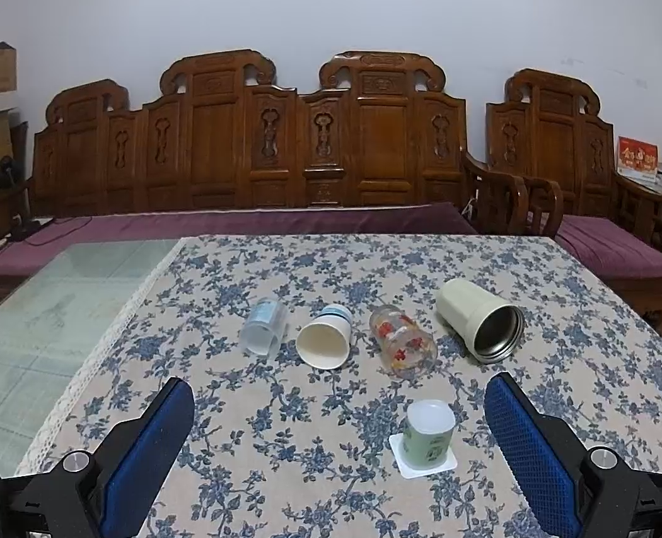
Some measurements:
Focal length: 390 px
Which of the spot at (572, 454) and the spot at (623, 423) is at the front, depth-wise? The spot at (572, 454)
The spot at (191, 62) or the spot at (453, 528), farther from camera? The spot at (191, 62)
Distance, the spot at (453, 528) to the spot at (572, 454)? 0.30 metres
How distant is the spot at (623, 423) from the spot at (260, 185)? 1.48 metres
Looking at this photo, what's the depth of the spot at (101, 115)? 1.51 metres
In three-dimensional space, how far apart are the spot at (101, 115) and the spot at (136, 195)? 0.45 metres
What depth would a depth sensor at the camera report for the spot at (136, 195)? 1.59 metres
Does the spot at (260, 185) fall at a range of less than 0.7 metres from the camera? Nope
